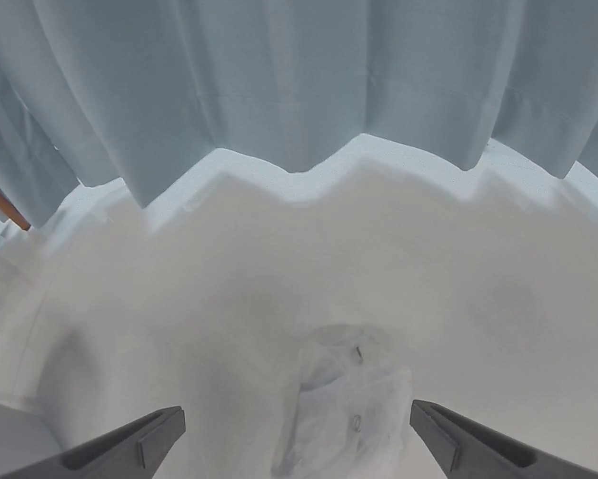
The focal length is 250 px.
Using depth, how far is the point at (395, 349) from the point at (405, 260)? 8.9 centimeters
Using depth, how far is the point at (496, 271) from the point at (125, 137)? 41.3 centimeters
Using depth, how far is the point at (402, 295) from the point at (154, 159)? 31.4 centimeters
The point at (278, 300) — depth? 21.7 centimeters
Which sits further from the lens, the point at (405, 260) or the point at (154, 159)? the point at (154, 159)
